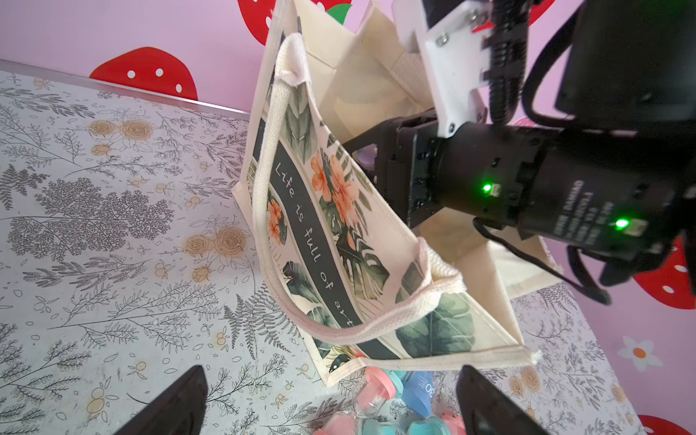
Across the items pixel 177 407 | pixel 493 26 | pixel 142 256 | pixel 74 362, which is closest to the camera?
pixel 177 407

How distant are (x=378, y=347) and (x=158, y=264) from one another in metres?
0.277

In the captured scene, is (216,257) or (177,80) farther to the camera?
(177,80)

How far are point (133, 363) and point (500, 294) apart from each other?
34.2 centimetres

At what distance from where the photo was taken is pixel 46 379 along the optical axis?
0.721 ft

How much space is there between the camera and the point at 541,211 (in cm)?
13.0

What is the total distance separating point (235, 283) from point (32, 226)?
23.0cm

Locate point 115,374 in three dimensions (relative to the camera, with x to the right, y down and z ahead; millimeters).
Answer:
(-236, 149, 240)

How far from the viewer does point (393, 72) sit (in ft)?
0.716

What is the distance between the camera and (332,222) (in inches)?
7.63

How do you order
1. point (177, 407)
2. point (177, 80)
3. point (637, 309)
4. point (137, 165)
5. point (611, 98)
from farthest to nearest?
point (637, 309), point (177, 80), point (137, 165), point (611, 98), point (177, 407)

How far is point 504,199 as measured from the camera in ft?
0.459

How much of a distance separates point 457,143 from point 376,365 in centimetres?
22.2

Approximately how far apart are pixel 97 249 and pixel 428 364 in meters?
0.376

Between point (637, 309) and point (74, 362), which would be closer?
point (74, 362)

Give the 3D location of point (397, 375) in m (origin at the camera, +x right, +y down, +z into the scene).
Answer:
(0.059, 0.181, 0.307)

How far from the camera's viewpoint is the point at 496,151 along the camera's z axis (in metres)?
0.142

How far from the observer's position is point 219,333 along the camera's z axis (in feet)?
0.956

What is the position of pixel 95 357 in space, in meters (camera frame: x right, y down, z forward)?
(-0.257, 0.133, 0.240)

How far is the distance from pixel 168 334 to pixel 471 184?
32.9 cm

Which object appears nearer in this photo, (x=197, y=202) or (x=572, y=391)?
(x=197, y=202)

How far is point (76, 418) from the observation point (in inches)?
8.48

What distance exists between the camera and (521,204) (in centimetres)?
13.6
